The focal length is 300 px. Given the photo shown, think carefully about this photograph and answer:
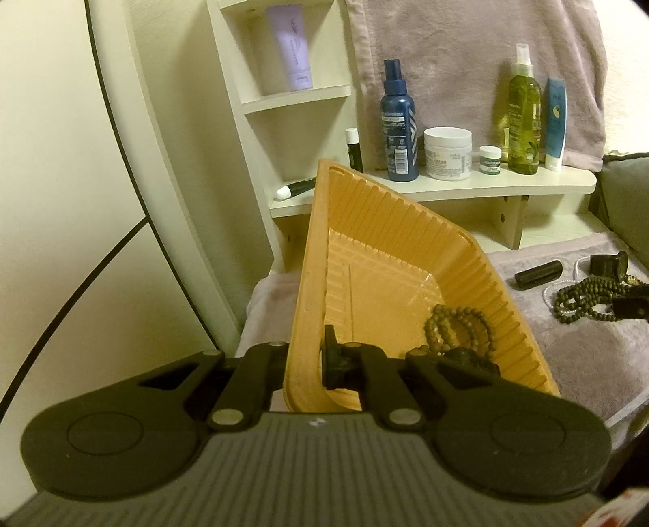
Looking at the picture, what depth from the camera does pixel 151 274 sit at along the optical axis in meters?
0.42

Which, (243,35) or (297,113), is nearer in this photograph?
(243,35)

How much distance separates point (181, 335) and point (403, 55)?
0.55 m

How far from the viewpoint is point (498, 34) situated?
0.847 ft

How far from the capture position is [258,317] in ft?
1.13

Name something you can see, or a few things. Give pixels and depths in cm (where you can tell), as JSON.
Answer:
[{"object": "black tube", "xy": [538, 275], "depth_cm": 28.4}, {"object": "mauve towel", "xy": [575, 348]}, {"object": "white bead string", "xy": [551, 290]}, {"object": "shelf", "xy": [486, 186], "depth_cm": 31.5}]

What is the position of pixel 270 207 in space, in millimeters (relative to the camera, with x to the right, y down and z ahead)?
(-57, -60, 355)

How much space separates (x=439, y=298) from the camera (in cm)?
31.4

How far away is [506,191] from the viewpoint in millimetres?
311

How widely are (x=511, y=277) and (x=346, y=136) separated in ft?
0.87

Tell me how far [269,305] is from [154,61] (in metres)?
0.39

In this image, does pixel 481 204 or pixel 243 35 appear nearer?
pixel 243 35

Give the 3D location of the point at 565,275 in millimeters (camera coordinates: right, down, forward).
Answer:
(319, 23, 290)

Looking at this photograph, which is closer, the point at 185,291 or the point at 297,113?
the point at 297,113

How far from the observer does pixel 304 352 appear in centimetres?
10.3

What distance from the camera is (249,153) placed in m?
0.32

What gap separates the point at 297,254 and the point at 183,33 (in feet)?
1.20

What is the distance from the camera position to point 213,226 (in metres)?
0.49
